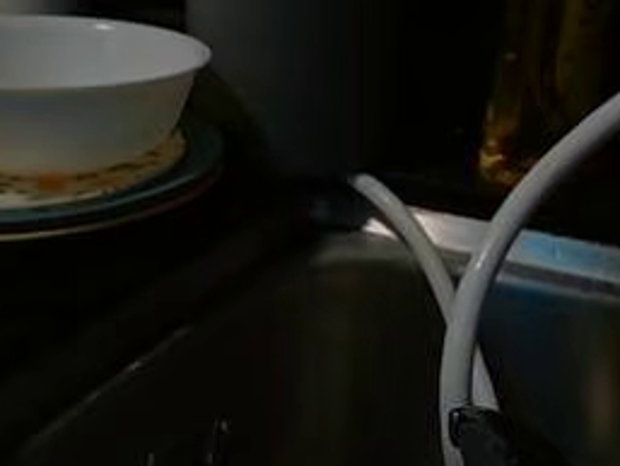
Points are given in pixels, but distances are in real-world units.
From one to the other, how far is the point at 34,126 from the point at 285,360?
0.161 metres

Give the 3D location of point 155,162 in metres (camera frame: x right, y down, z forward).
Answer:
(-0.068, -0.031, 0.429)

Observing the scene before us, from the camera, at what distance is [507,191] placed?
19.72 inches

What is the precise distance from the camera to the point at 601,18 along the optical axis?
1.593 ft

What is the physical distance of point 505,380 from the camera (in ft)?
1.608

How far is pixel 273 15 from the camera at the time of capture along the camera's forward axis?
1.579 feet

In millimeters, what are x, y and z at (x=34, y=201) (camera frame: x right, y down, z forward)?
(-114, -13, 399)

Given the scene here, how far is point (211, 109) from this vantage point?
506mm

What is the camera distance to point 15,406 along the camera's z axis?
0.329m

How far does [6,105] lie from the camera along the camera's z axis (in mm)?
402

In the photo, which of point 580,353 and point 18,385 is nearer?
point 18,385

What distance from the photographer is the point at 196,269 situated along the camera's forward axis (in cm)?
43.5

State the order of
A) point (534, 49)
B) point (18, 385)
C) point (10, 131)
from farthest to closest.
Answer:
1. point (534, 49)
2. point (10, 131)
3. point (18, 385)

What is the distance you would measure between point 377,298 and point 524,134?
0.370 feet

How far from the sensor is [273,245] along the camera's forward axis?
48.8 cm

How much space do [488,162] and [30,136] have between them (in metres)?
0.236

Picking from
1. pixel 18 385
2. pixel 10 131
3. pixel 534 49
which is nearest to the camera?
pixel 18 385

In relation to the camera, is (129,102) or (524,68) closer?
(129,102)

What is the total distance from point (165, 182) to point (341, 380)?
0.463 ft

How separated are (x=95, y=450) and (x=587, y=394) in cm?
24.8

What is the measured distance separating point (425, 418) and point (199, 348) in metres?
0.138

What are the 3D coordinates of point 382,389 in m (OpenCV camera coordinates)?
(0.036, 0.079, 0.492)

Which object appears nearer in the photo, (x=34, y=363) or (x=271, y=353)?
(x=34, y=363)
